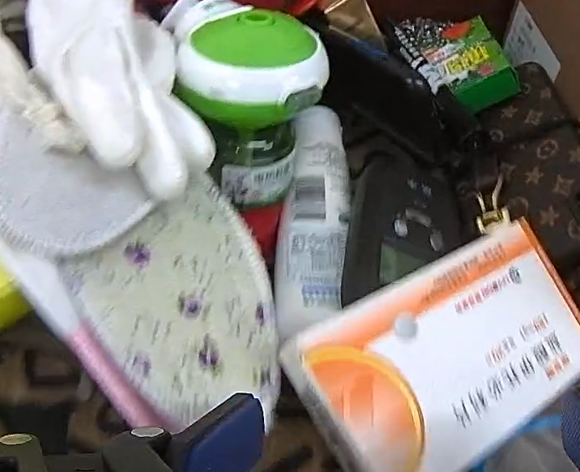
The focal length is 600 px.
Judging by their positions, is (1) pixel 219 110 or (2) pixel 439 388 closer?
(2) pixel 439 388

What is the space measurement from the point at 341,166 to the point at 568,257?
114mm

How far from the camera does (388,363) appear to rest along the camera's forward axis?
19.1 cm

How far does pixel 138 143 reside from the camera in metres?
0.191

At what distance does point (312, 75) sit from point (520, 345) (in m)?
0.129

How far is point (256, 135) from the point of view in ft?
0.821

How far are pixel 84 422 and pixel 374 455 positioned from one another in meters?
0.104

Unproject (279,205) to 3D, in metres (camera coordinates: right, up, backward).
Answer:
(-0.005, 0.014, -0.276)

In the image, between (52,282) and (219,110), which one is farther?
(219,110)

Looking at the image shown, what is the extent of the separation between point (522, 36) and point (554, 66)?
5.0 cm

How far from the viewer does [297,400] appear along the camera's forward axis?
0.718 feet

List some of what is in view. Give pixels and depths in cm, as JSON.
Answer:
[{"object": "white tube", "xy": [312, 225], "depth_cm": 26.7}, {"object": "green-lidded jar", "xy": [251, 63], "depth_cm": 21.9}, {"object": "flowered insole", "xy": [174, 298], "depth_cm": 20.1}, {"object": "brown patterned wallet", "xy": [547, 177], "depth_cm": 26.7}, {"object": "orange-and-white medicine box", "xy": [441, 363], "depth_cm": 19.7}]

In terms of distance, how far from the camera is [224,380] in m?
0.193

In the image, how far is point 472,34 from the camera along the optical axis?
0.325m

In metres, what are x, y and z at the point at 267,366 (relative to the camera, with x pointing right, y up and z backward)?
(-0.008, -0.044, -0.205)

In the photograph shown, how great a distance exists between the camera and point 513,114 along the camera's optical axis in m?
0.306

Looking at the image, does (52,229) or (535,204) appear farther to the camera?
(535,204)

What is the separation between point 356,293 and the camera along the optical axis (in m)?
0.230
